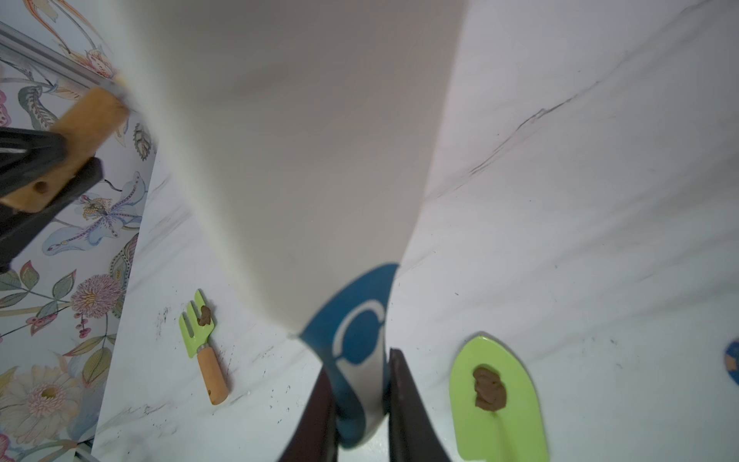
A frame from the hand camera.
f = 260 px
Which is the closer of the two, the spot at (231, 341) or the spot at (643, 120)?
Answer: The spot at (643, 120)
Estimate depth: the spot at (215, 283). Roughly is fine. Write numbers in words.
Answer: Forty-six centimetres
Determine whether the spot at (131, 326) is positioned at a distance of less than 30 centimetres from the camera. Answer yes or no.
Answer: No
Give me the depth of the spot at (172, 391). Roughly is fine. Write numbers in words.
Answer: Forty-five centimetres
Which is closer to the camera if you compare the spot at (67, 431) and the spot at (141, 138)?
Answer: The spot at (67, 431)
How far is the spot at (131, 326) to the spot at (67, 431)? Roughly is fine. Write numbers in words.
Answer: Twenty-four centimetres
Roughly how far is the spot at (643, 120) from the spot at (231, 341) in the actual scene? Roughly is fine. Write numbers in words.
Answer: Fifty-six centimetres
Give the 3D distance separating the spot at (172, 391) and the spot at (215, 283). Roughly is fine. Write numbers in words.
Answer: Nineteen centimetres
